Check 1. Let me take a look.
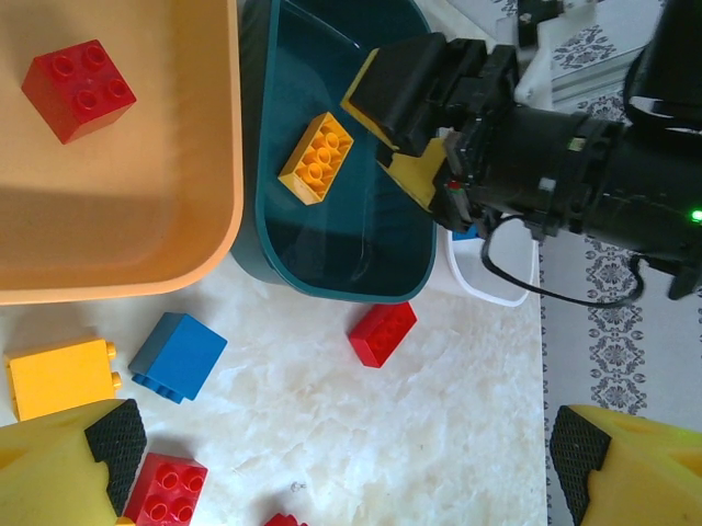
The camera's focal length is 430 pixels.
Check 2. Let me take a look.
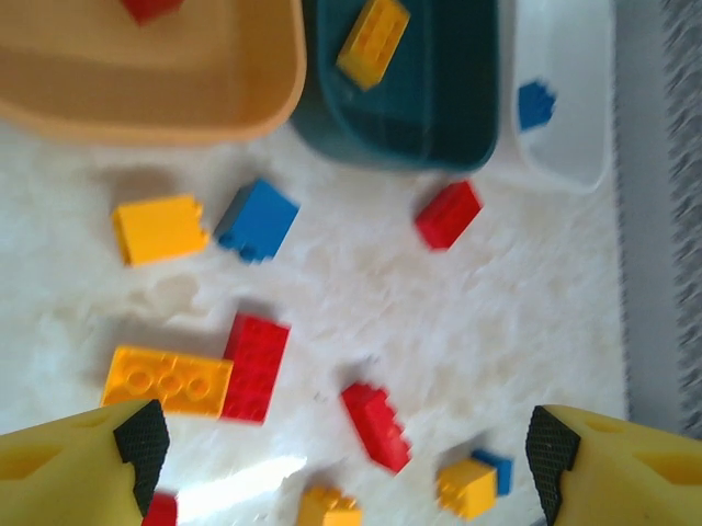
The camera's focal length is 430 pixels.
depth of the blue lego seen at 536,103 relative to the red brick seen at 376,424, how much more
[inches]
4.1
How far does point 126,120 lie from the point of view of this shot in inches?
9.5
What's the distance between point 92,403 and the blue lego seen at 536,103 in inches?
16.9
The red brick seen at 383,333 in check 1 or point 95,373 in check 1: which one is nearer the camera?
point 95,373 in check 1
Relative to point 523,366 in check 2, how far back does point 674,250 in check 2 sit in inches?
5.8
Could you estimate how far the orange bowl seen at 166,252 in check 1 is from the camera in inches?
9.7
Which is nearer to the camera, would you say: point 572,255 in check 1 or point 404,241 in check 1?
point 404,241 in check 1
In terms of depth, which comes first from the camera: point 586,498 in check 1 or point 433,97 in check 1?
point 586,498 in check 1
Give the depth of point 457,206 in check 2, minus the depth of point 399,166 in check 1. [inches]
3.3
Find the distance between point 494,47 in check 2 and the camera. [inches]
13.1
